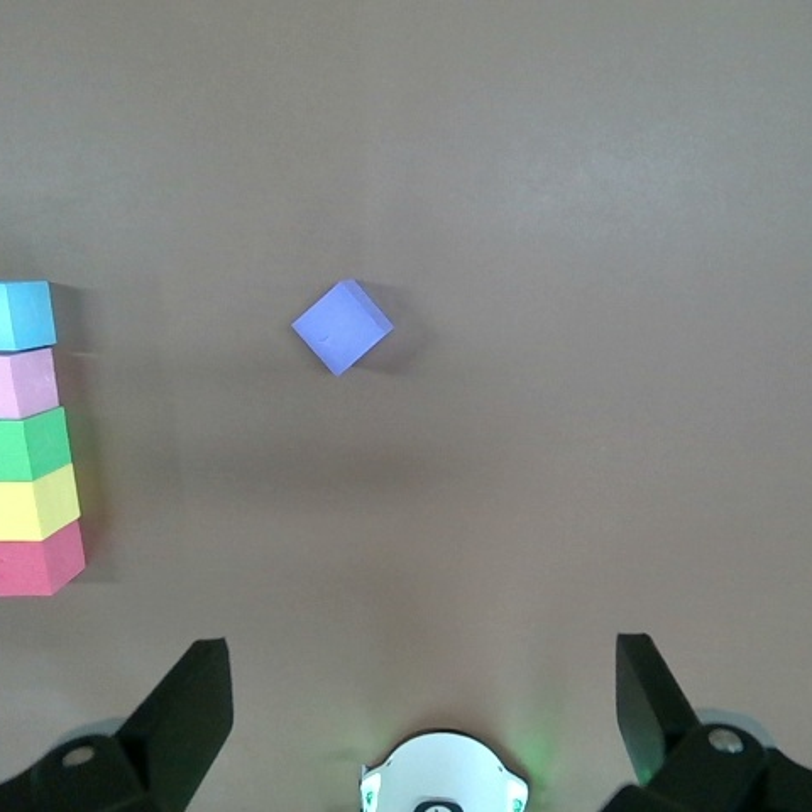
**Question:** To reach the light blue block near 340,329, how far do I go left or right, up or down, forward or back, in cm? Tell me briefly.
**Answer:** 9.5cm to the left, 8.1cm up and 42.0cm forward.

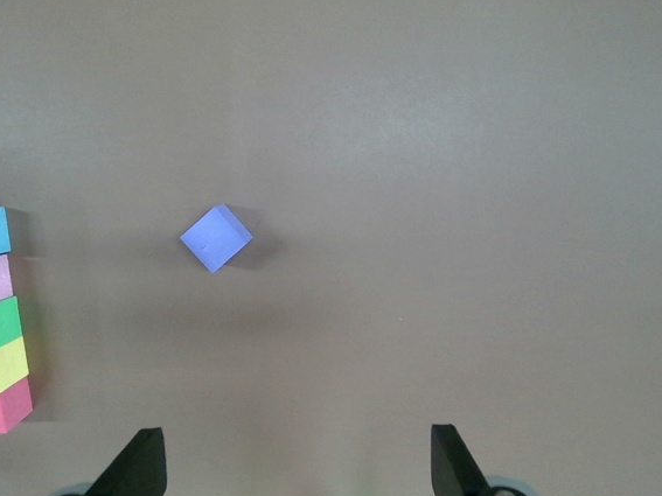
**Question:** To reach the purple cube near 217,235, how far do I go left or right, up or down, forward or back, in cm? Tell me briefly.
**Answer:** 12.2cm to the left, 5.5cm up and 40.5cm forward.

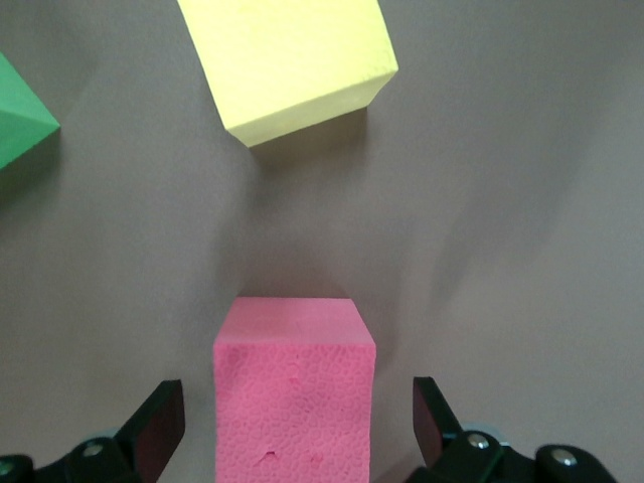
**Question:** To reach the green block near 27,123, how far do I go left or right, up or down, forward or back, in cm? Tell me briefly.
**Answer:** 11.1cm to the left, 10.9cm up and 0.8cm forward.

